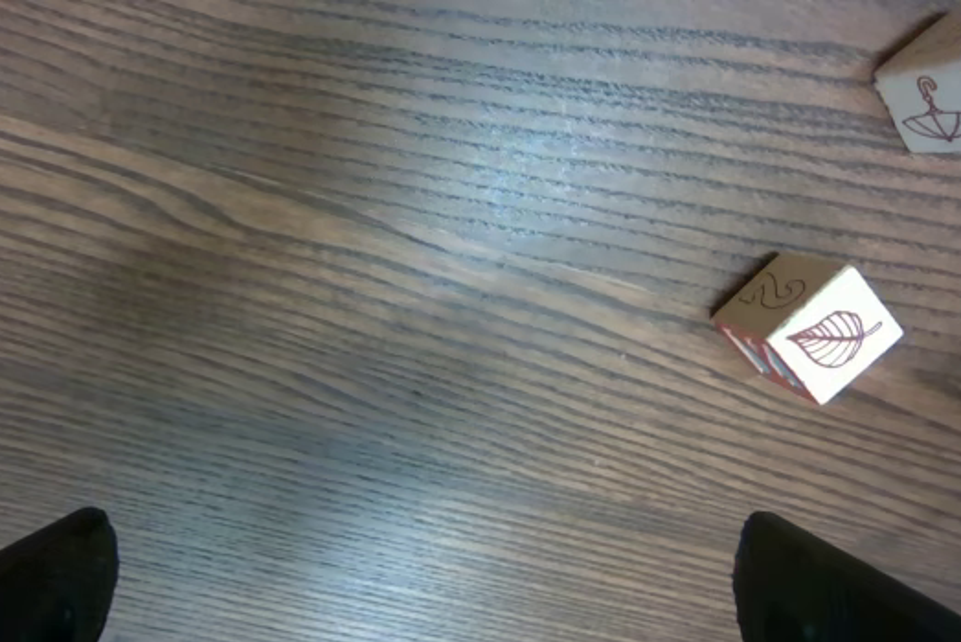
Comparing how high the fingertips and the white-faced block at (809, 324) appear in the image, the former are lower.
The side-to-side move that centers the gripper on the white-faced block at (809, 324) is 10.9 centimeters to the right.
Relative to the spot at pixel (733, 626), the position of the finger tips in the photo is higher.
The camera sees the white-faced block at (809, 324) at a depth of 16.4 centimeters.
